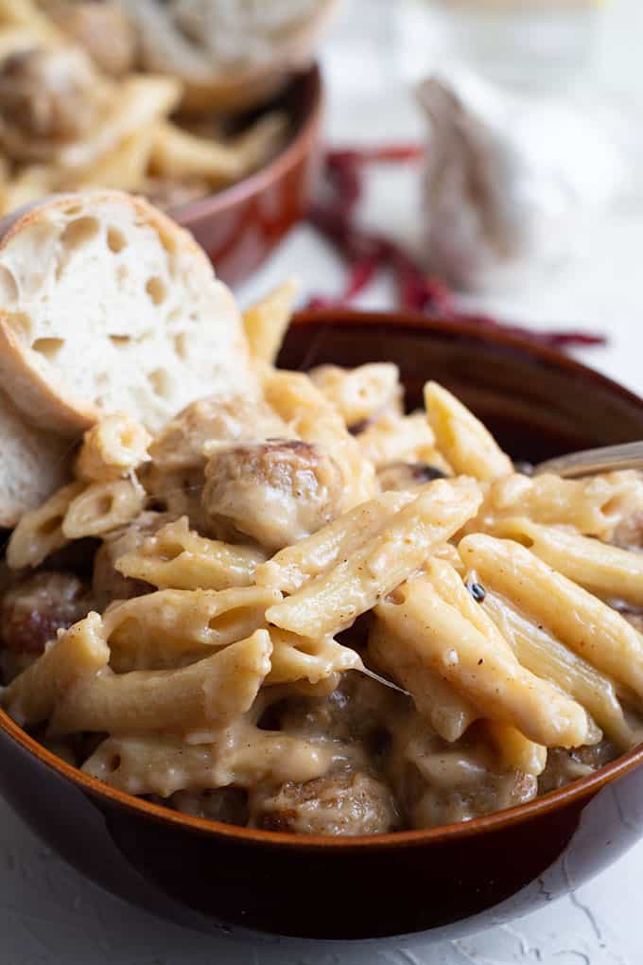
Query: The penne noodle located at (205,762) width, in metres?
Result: about 0.01 m
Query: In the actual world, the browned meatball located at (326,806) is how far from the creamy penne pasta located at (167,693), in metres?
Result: about 0.04 m
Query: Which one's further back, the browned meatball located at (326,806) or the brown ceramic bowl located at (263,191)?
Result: the brown ceramic bowl
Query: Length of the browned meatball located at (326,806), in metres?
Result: about 0.03 m
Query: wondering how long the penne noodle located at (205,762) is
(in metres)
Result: about 0.05 m
